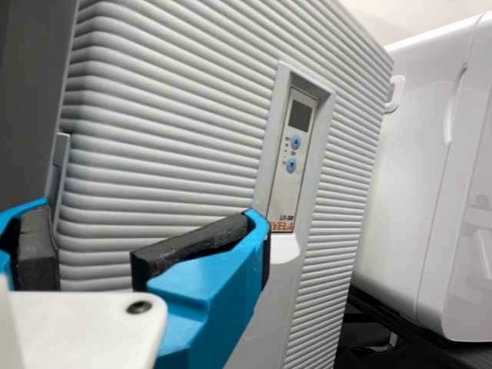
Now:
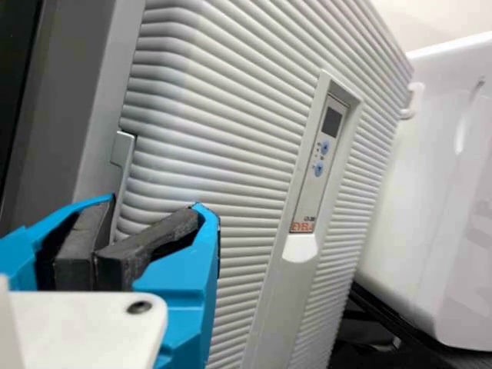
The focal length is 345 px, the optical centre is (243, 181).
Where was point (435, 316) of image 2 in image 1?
[440, 313]
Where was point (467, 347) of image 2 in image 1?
[474, 342]
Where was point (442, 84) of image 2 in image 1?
[424, 74]
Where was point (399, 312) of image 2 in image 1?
[401, 312]
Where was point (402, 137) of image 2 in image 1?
[387, 132]
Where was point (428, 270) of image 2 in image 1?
[428, 266]
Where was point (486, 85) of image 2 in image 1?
[468, 73]
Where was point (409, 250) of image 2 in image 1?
[406, 247]
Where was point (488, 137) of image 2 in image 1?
[478, 125]
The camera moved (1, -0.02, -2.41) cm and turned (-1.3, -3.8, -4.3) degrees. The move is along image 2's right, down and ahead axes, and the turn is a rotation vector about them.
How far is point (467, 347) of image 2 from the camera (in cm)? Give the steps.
In image 1: (474, 342)
Lens distortion: small
With the camera's turn undone = (474, 342) rotated by (1.3, 3.8, 4.3) degrees = (493, 358)
Disparity in x = 493 − 467 = 26 px
Pixels from centre = 493 − 243 = 250 px
Depth = (focal length × move right − pixels from centre × move ahead) / disparity = (345 × 1 − 250 × (-2.41)) / 26 = (345 − (-602.5)) / 26 = 947.5 / 26 = 36.4 cm
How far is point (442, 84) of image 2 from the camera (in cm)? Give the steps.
In image 1: (424, 74)
Lens distortion: small
With the camera's turn undone = (424, 74) rotated by (1.3, 3.8, 4.3) degrees = (464, 76)
Disparity in x = 464 − 442 = 22 px
Pixels from centre = 464 − 243 = 221 px
Depth = (focal length × move right − pixels from centre × move ahead) / disparity = (345 × 1 − 221 × (-2.41)) / 22 = (345 − (-532.61)) / 22 = 877.61 / 22 = 39.9 cm
